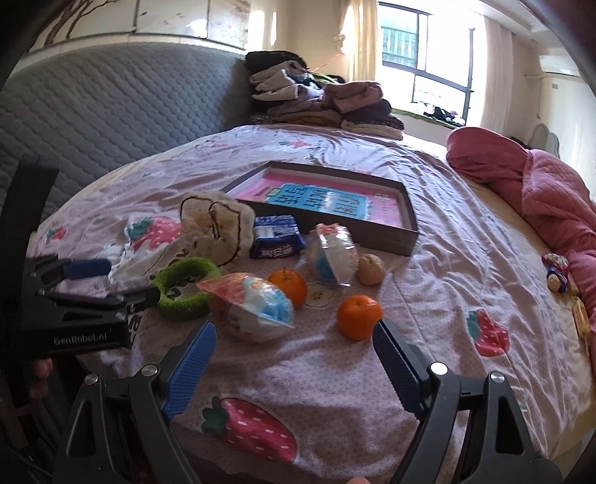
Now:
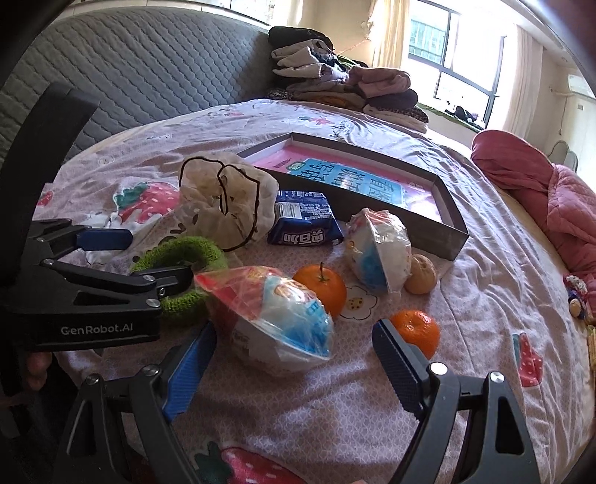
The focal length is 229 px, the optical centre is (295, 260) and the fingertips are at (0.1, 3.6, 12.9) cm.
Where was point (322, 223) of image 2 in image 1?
[289, 239]
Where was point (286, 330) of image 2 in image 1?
[261, 309]
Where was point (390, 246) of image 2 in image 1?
[335, 250]
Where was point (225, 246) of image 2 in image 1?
[219, 262]
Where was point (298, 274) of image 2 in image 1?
[270, 277]
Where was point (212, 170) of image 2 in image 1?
[204, 206]
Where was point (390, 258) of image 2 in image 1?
[337, 259]
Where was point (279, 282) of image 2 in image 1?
[254, 280]
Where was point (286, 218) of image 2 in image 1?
[262, 238]
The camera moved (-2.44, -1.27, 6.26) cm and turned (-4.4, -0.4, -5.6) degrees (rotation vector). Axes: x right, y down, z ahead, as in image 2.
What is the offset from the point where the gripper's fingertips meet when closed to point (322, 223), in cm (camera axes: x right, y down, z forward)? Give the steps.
In image 1: (289, 239)
Lens distortion: small
With the camera's turn undone = (289, 239) rotated by (4.4, 0.4, 5.6) degrees = (294, 221)
Parallax in x = 294 - 322 = -28 px
Pixels from centre = 294 - 295 = -1 px
Depth = (focal length × move right - pixels from centre × move ahead) / parallax = (229 × (-2.44) - (-1) × 6.26) / (-28) = (-558.76 - (-6.26)) / (-28) = -552.5 / (-28) = 19.7 cm
Right of the camera = (x - centre x) × depth / focal length = (322 - 295) × 19.7 / 229 = 2.3 cm
Down from the camera = (y - centre y) × depth / focal length = (223 - 260) × 19.7 / 229 = -3.2 cm
Offset = (right, down, depth) - fingertips = (2.3, -3.2, 19.7) - (0.1, 3.6, 12.9) = (2.2, -6.8, 6.8) cm
Between the fingers? no
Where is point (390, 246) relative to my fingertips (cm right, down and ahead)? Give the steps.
In image 1: (335, 250)
Lens distortion: too large to triangulate
Depth ≈ 14.3 cm
Right of the camera ≈ 6.3 cm
Down from the camera ≈ -0.9 cm
Offset = (right, down, depth) - fingertips = (6.3, -0.9, 14.3) - (0.1, 3.6, 12.9) = (6.2, -4.5, 1.4) cm
Between the fingers? no
